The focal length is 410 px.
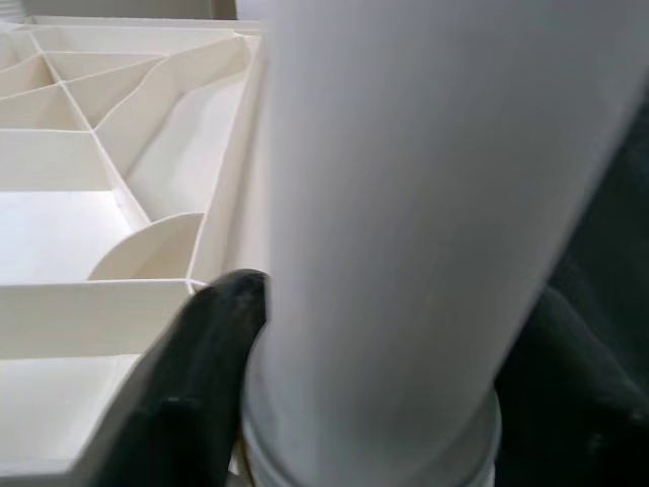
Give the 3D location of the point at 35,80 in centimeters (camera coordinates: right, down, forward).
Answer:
(-20.5, -11.3, 29.0)

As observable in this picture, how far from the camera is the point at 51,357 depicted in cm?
13.7

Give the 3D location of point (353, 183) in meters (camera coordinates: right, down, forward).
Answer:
(0.003, -0.007, 0.049)

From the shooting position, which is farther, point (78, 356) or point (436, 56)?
point (78, 356)

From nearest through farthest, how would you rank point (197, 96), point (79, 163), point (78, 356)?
point (78, 356), point (79, 163), point (197, 96)

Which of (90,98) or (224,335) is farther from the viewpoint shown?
(90,98)

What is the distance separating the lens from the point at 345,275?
53 millimetres

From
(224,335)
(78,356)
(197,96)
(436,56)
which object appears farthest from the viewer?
(197,96)

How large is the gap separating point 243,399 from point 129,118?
0.242 metres

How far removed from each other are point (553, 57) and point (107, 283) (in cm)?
12.2

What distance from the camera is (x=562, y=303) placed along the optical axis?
66 millimetres

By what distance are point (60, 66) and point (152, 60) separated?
6.8cm

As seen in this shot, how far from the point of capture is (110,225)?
211mm

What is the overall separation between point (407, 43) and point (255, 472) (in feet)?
0.205

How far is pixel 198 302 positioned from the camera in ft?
0.232

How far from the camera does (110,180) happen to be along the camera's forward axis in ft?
0.743

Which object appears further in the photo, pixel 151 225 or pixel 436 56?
pixel 151 225

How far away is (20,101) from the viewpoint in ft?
0.795

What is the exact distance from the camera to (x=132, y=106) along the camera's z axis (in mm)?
259

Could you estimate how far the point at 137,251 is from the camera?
14.4 centimetres

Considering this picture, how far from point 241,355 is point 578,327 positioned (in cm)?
5.3

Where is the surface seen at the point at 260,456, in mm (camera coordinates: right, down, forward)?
(-10, 33, 62)

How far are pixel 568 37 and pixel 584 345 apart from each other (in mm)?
45
